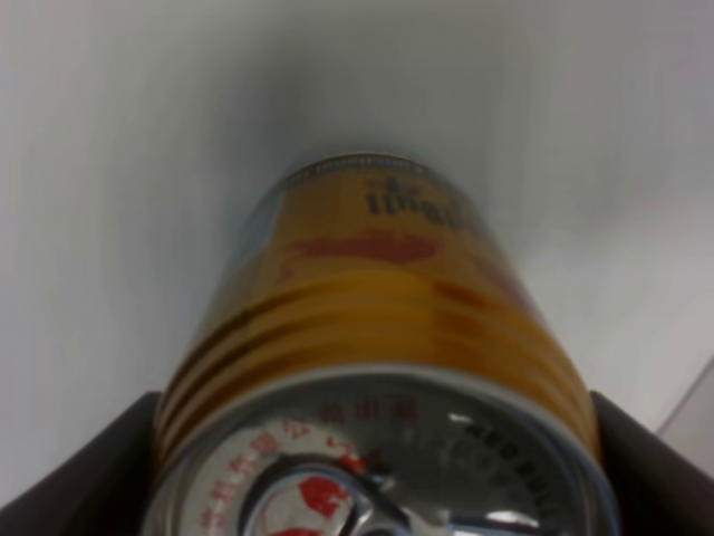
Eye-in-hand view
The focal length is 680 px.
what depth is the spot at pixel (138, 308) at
6.7 inches
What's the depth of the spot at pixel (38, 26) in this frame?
5.8 inches
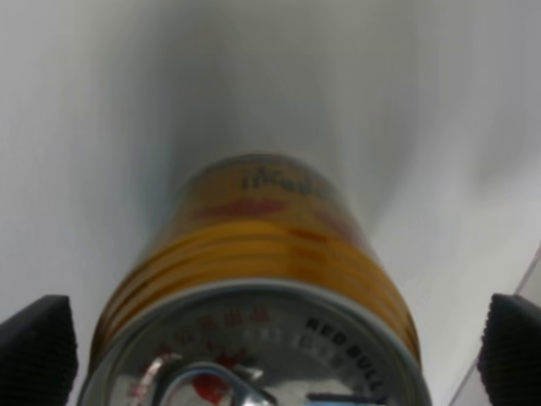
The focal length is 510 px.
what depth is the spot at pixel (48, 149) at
6.3 inches
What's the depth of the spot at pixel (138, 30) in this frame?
6.0 inches
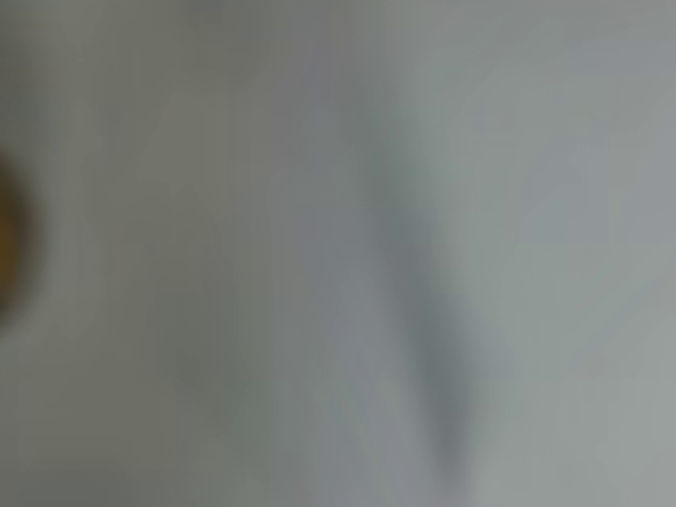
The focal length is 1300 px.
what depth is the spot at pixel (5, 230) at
12.8 inches
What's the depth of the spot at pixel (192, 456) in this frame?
13.1 inches
